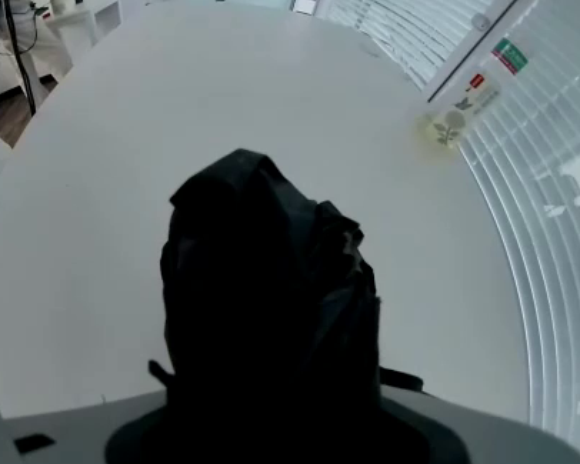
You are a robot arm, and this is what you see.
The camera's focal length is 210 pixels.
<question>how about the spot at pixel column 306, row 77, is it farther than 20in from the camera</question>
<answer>no</answer>
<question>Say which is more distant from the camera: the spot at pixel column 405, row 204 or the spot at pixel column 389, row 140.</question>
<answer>spot at pixel column 389, row 140</answer>
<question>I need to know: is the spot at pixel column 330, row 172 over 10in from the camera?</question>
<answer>no</answer>
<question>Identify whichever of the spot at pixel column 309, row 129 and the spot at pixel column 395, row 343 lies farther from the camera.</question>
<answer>spot at pixel column 309, row 129</answer>
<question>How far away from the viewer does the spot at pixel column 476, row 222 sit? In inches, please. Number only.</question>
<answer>9.7</answer>
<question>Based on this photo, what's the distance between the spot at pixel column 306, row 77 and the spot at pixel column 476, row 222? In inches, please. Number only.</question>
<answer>12.3</answer>
